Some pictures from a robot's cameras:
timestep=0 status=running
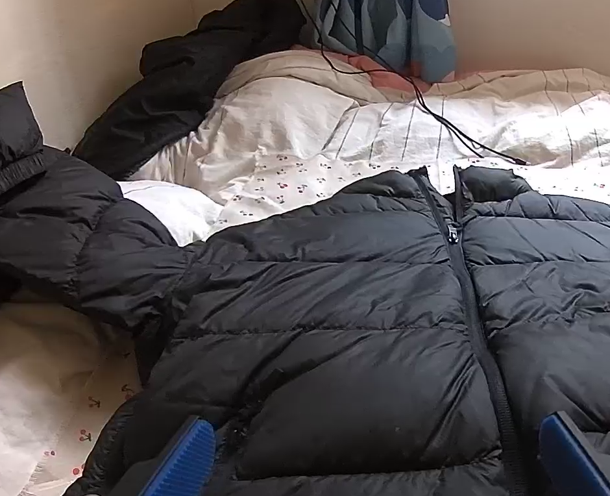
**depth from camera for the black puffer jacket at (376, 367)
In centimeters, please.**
about 22.0cm

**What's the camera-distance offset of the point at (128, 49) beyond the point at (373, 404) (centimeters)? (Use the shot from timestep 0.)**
about 62.2cm

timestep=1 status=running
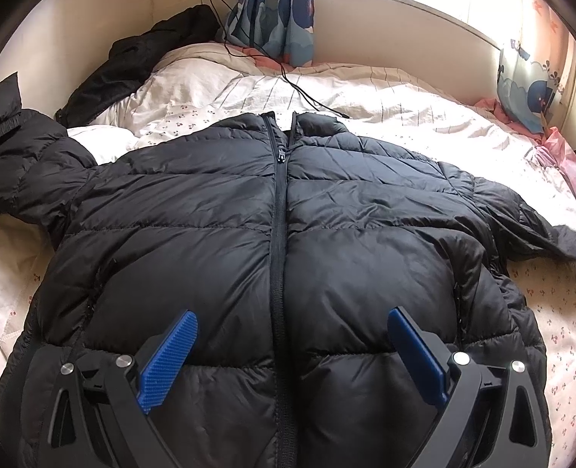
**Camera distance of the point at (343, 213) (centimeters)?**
about 21.6cm

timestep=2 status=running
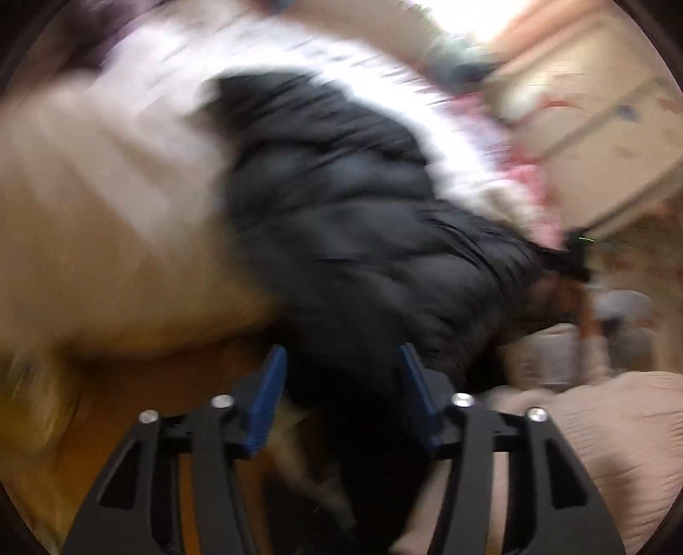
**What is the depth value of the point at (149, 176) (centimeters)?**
about 18.1cm

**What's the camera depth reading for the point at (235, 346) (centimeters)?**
about 38.3cm

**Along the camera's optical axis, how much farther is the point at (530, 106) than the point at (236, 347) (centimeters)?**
about 80.4cm

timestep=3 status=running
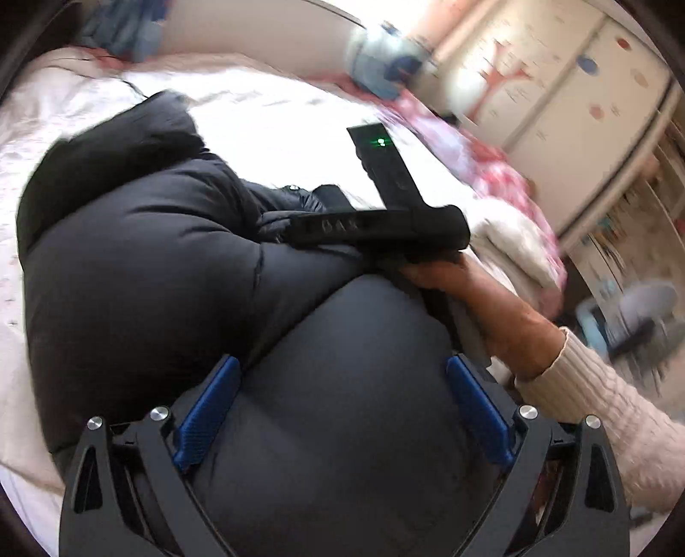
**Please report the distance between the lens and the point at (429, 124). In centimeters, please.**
about 92.0cm

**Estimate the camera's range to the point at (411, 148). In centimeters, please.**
about 85.2cm

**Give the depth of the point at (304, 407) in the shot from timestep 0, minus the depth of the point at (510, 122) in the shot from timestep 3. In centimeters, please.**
-89.6cm

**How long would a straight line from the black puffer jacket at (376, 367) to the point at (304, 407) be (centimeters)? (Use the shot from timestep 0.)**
about 4.7cm

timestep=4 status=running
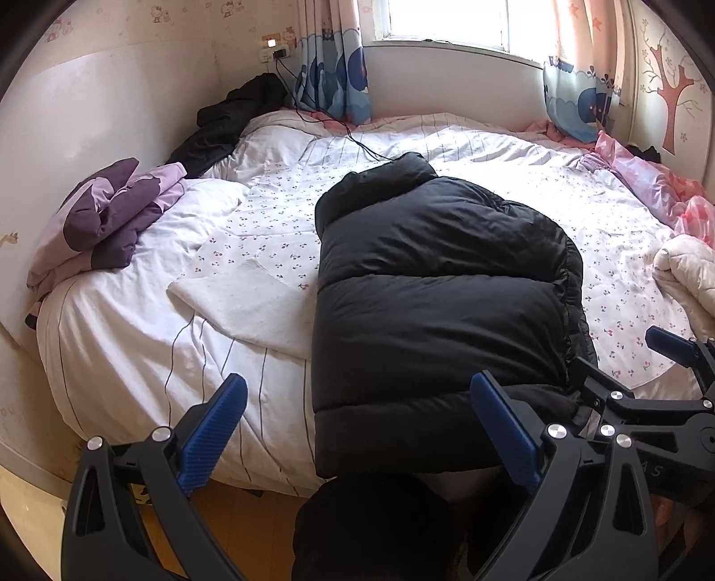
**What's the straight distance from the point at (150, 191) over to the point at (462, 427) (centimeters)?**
about 58.9cm

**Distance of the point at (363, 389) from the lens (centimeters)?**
about 18.0cm

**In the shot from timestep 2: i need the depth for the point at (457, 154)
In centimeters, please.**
about 80.0cm

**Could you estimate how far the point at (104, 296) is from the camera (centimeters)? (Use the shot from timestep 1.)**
about 13.0cm

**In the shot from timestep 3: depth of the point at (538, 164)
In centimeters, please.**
about 107.7cm

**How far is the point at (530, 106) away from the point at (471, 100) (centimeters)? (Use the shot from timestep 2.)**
about 73.1cm

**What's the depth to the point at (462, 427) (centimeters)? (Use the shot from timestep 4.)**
about 15.0cm

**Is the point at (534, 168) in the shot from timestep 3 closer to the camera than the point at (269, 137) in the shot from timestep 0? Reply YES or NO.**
NO

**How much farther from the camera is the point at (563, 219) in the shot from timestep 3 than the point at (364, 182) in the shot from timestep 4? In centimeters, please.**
72.3cm

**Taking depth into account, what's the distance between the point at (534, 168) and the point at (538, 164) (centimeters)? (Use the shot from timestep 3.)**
about 3.7cm

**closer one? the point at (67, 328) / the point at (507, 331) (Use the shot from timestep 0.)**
the point at (507, 331)

